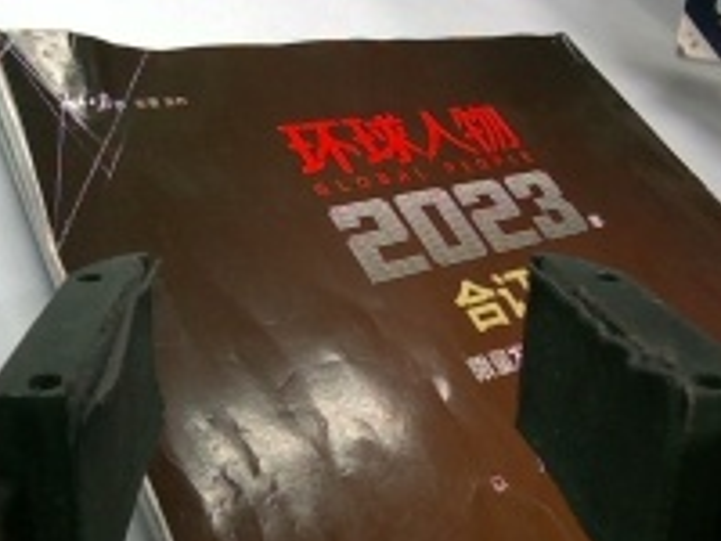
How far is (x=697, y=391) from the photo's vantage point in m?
0.073

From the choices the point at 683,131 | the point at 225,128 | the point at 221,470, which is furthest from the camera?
the point at 683,131

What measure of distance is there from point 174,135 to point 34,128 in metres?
0.034

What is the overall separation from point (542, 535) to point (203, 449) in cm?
6.7

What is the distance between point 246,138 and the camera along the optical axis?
0.189 metres

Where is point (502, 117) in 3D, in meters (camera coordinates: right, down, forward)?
(0.042, -0.047, 0.242)

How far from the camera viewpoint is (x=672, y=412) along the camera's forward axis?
0.075 meters

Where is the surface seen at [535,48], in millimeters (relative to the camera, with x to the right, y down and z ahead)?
(60, -78, 280)

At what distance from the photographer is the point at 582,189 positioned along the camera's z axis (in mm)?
235

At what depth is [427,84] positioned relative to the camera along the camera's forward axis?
236mm

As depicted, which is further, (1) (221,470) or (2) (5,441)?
(1) (221,470)

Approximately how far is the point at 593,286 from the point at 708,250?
0.165 metres

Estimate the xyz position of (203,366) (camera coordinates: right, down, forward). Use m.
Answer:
(-0.030, 0.018, 0.146)

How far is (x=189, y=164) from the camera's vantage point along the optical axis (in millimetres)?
175

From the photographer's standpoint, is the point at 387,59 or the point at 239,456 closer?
the point at 239,456

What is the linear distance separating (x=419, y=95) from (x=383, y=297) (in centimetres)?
8.0

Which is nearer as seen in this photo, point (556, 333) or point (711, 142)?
point (556, 333)

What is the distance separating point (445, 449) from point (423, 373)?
0.056 ft

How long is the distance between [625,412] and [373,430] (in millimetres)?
76

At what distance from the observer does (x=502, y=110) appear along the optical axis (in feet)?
0.802

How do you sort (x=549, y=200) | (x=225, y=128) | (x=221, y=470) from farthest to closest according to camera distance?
(x=549, y=200)
(x=225, y=128)
(x=221, y=470)

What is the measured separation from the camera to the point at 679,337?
8.4cm

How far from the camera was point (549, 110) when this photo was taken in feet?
0.839
